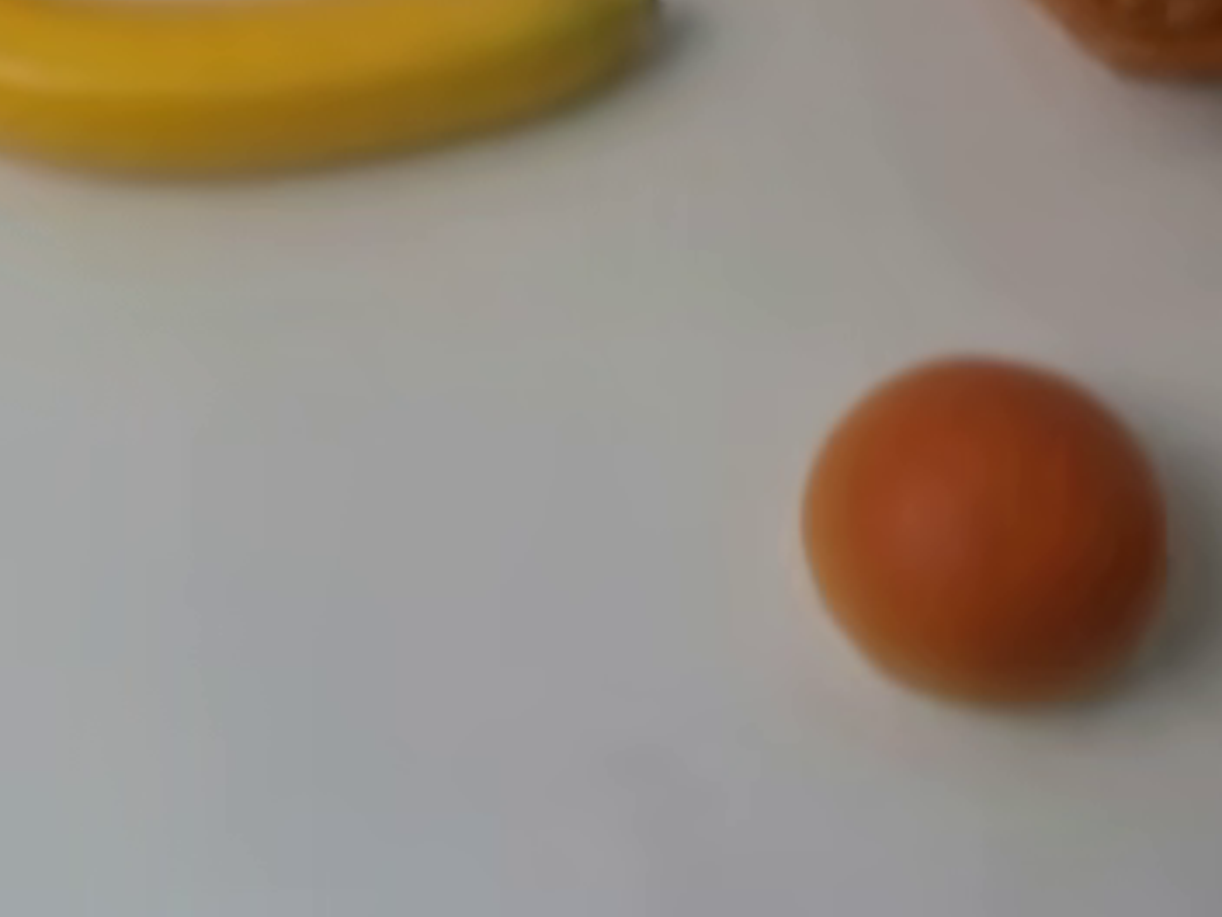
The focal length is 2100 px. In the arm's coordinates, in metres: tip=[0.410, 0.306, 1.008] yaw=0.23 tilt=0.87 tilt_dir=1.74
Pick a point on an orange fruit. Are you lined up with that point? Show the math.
Orange fruit: at (984, 526)
Going straight down, the gripper lands: below the image
Offset right in the image ≈ 0.094 m
Offset up in the image ≈ 0.083 m
Image right, in the arm's axes = (cos(yaw), sin(yaw)) = (cos(0.23), sin(0.23)) = (0.974, 0.228)
Image up, in the arm's axes = (-sin(yaw), cos(yaw)) = (-0.228, 0.974)
Move = offset right * image right + offset up * image up = 0.094 * (0.974, 0.228) + 0.083 * (-0.228, 0.974) = (0.073, 0.102) m
Target = tip + move = (0.410, 0.306) + (0.073, 0.102) = (0.483, 0.408) m
Distance to move = sqrt(0.073^2 + 0.102^2) = 0.125 m
Lined up (within 0.02 m)? 0.125 >= 0.02, so no
